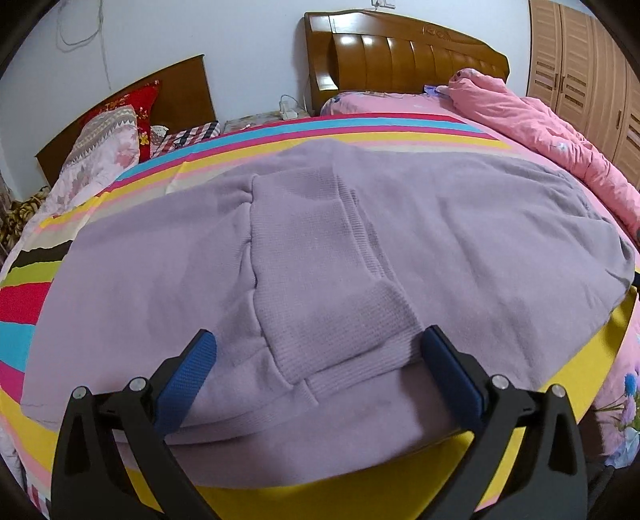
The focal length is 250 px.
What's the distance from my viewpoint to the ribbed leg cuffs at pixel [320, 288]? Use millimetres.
Roughly 116 millimetres.

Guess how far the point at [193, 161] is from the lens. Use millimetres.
The camera is 331 millimetres from the point at [193, 161].

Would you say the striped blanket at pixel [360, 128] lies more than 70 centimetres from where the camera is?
no

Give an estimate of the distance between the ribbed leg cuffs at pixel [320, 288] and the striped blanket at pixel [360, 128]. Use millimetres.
About 357 millimetres.

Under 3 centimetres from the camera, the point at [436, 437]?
no

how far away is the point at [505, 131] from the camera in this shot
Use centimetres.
About 70.4 centimetres from the camera.

